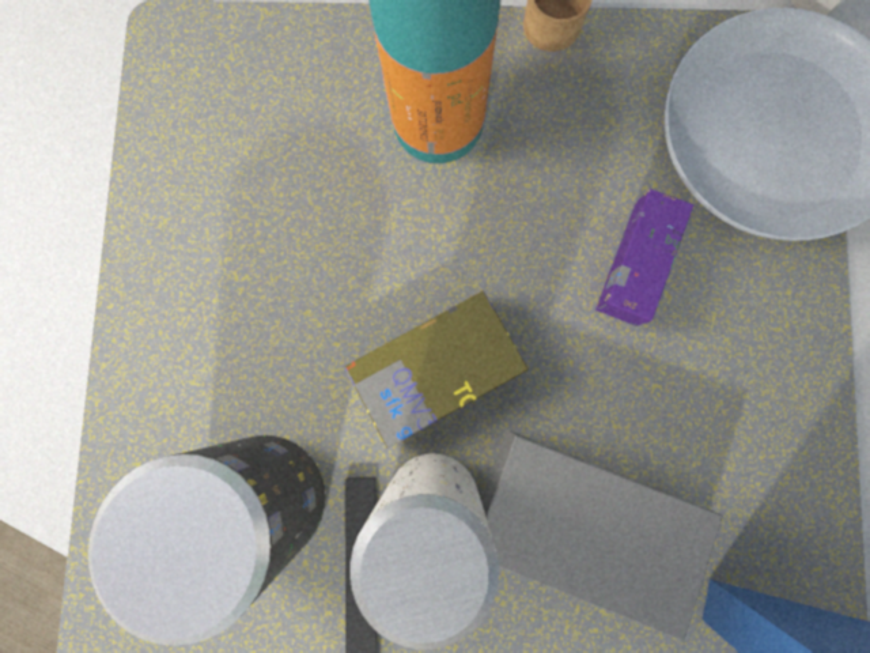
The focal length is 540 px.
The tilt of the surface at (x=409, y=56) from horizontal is 90°.
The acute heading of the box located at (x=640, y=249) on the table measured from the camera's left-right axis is 68°.
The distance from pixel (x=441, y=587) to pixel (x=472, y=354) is 14.1 centimeters.
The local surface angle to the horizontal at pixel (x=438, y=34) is 63°.
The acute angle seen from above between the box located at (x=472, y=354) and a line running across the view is 29°.
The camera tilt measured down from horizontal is 83°.
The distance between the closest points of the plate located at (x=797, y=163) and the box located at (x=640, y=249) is 1.0 centimeters.
